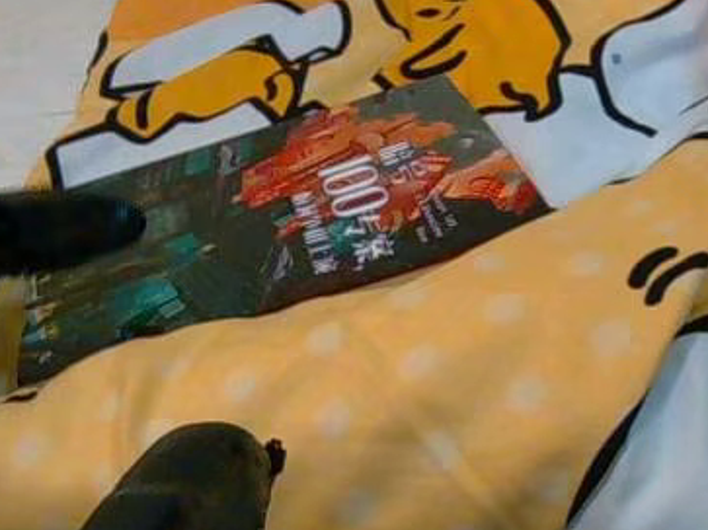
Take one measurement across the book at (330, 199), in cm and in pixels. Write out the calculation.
Physical size ≈ 19.3 cm
Endpoints: (29, 288), (504, 149)
Size in pixels = √((504 − 29)² + (288 − 149)²) = 495 px
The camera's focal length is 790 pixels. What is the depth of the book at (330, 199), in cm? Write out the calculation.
Depth = focal length × physical size / size in pixels = 790 × 19.3 / 495 = 30.8 cm
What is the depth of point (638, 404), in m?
0.201
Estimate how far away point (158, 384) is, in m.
0.227
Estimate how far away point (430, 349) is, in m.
0.213
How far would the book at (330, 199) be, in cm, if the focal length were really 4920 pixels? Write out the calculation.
Depth = focal length × physical size / size in pixels = 4920 × 19.3 / 495 = 191.8 cm
